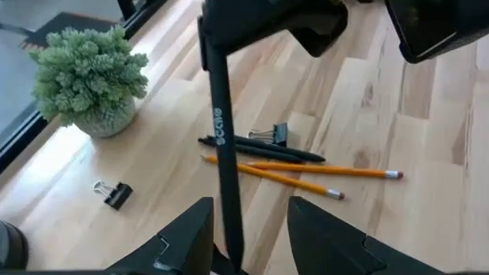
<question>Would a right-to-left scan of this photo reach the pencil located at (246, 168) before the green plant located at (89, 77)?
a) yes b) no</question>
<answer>a</answer>
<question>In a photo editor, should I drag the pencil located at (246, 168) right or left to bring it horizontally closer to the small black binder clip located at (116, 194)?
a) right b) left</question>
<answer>b</answer>
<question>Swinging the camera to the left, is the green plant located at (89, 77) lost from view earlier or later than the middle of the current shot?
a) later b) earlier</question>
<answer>a</answer>
